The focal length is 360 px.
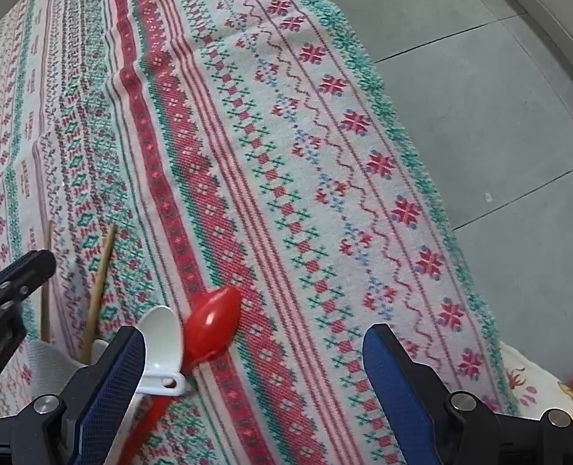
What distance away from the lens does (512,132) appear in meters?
0.474

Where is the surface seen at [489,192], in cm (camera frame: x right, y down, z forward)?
(29.9, -5.8, 47.1)

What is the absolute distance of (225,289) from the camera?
7.75 inches

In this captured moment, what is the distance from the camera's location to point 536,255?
1.425 ft

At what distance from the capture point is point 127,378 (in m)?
0.095

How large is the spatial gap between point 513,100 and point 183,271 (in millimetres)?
566

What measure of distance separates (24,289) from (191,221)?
11.3 centimetres

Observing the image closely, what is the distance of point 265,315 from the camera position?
193mm

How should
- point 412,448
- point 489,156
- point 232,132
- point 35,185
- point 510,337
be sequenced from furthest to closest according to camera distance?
point 489,156 > point 510,337 > point 35,185 > point 232,132 > point 412,448

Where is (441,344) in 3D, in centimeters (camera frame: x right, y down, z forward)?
(7.9, 5.6, 16.5)

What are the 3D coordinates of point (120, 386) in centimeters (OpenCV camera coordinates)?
(-4.7, 4.5, 9.0)

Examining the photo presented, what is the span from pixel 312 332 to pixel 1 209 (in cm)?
31.4

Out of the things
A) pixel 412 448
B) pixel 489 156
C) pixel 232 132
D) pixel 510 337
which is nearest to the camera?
pixel 412 448

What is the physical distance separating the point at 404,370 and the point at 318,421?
0.105 metres

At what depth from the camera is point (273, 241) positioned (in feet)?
0.652

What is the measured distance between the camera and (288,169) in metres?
0.203

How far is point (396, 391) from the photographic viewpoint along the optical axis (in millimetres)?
91

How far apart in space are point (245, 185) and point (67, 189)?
155 mm

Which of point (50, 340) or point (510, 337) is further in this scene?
point (510, 337)

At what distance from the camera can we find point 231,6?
23.7cm

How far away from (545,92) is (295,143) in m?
0.544

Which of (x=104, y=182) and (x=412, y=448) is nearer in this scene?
(x=412, y=448)

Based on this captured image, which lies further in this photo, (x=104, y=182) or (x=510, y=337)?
(x=510, y=337)
